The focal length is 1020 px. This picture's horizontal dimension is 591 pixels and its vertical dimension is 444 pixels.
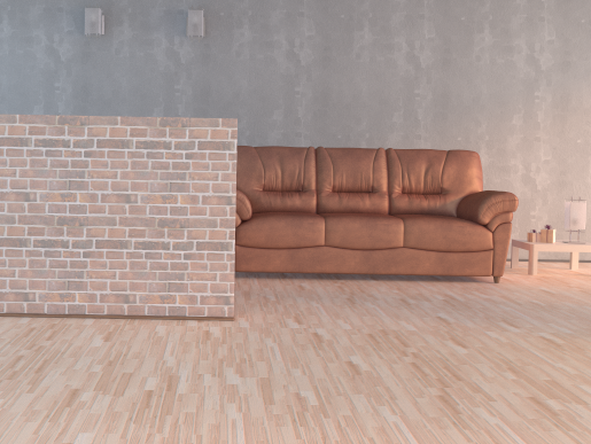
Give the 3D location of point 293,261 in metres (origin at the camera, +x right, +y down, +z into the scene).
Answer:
(-0.02, 0.28, 7.26)

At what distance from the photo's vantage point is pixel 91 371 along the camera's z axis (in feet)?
13.0

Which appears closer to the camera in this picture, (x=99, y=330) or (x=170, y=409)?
(x=170, y=409)

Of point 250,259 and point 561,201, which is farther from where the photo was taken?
point 561,201

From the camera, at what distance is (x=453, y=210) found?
795 cm

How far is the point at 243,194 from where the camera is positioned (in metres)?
7.22

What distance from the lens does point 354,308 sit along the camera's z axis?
19.5 ft

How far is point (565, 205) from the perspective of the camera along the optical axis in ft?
27.2

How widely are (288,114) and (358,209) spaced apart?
1.48m

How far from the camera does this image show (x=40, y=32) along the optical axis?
873 centimetres

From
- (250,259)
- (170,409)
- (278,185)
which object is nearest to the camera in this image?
(170,409)

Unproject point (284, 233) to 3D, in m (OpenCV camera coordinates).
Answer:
(-0.08, 0.08, 7.22)

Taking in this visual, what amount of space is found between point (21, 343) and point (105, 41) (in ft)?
15.7

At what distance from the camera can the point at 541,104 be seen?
29.9 ft

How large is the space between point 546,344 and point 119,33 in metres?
5.23

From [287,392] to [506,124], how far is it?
5.89 m

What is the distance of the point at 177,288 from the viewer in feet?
17.4

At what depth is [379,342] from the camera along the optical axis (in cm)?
482

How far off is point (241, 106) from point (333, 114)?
2.65 ft

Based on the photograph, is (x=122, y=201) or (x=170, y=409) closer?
(x=170, y=409)

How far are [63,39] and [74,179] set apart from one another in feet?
12.7

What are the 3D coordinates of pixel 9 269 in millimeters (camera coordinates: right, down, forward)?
(-1492, 246, 5227)

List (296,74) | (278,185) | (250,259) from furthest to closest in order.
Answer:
(296,74) > (278,185) > (250,259)
